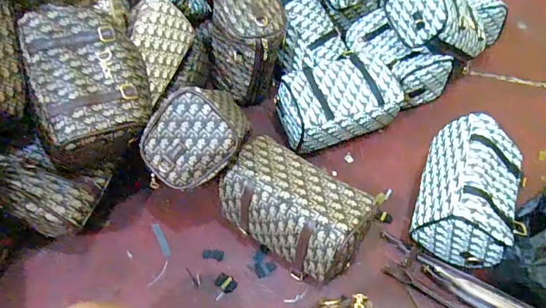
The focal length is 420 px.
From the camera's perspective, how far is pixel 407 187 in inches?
32.66

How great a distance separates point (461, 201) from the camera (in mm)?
612

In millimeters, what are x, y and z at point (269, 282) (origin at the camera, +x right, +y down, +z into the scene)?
(-6, 207, 676)

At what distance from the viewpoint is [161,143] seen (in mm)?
614

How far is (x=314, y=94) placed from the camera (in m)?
0.79

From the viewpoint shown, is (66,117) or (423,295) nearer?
(66,117)

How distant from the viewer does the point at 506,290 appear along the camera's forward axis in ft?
2.08

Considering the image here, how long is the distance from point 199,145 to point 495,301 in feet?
1.66

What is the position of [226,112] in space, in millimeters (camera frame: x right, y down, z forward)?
(-69, -61, 621)

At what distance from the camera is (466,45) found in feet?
2.92

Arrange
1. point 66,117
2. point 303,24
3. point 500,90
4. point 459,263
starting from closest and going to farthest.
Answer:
point 66,117 → point 459,263 → point 303,24 → point 500,90

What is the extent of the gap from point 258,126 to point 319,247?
38.7cm

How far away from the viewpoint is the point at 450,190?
0.64 meters

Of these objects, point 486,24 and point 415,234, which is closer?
point 415,234

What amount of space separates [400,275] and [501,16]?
0.72 m

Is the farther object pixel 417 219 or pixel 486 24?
pixel 486 24

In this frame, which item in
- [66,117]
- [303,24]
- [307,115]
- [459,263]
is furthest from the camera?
[303,24]

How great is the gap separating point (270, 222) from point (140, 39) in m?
0.39

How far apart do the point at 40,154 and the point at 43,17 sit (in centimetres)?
21.4

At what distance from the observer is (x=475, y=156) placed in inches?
26.05

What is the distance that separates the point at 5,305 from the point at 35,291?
4.4 centimetres

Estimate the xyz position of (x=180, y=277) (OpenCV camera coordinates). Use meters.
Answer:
(-0.153, 0.204, 0.694)

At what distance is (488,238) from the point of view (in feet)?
2.01
